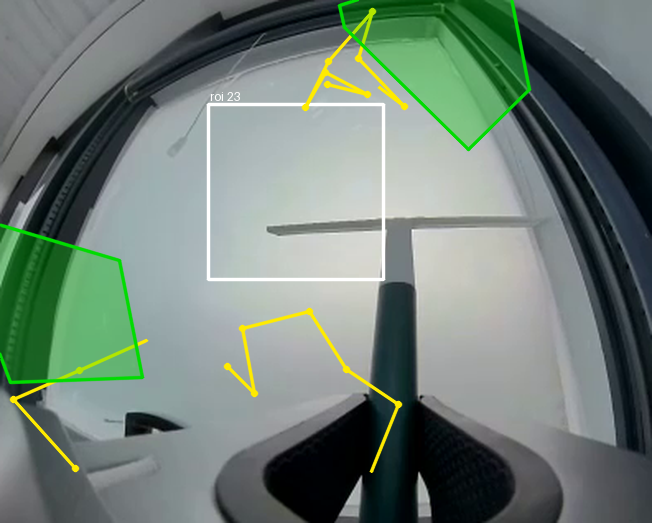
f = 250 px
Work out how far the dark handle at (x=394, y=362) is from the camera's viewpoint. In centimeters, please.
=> 10.2
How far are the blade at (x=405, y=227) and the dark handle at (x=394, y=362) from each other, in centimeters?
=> 8.5
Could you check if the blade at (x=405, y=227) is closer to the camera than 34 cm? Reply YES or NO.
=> YES
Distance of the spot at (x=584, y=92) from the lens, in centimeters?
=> 11.9
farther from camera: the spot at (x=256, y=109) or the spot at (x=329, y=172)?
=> spot at (x=256, y=109)
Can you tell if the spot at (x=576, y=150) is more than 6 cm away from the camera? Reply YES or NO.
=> YES
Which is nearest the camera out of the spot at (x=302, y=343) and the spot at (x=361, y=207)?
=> spot at (x=302, y=343)
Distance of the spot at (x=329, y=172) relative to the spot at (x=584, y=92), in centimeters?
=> 27.2
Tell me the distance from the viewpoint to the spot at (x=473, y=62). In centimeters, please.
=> 26.5
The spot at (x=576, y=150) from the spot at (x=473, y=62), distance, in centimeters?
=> 25.4
